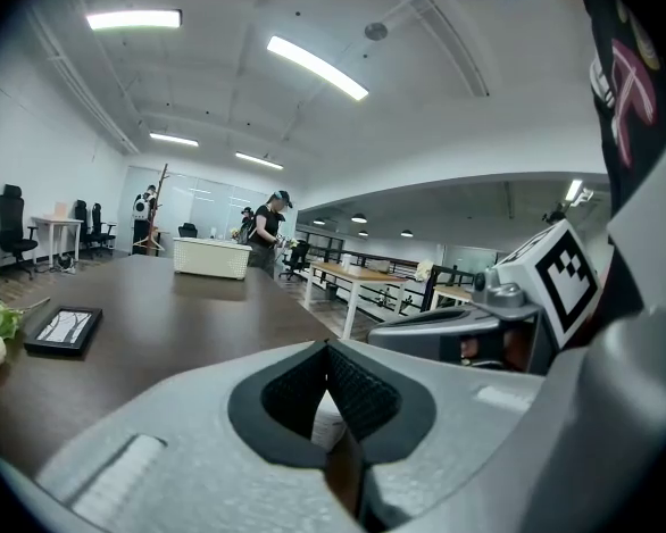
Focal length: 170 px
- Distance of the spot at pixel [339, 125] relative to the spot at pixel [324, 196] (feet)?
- About 5.9 ft
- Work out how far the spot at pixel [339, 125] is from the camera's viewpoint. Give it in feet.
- About 9.7 ft
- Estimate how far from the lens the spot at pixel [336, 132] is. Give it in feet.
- About 10.5 ft
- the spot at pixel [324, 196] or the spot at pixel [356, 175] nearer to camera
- The spot at pixel [356, 175]
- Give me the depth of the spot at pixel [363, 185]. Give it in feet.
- About 10.7 ft
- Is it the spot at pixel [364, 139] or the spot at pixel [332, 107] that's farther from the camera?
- The spot at pixel [364, 139]
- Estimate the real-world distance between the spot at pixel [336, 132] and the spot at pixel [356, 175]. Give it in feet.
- About 3.6 ft
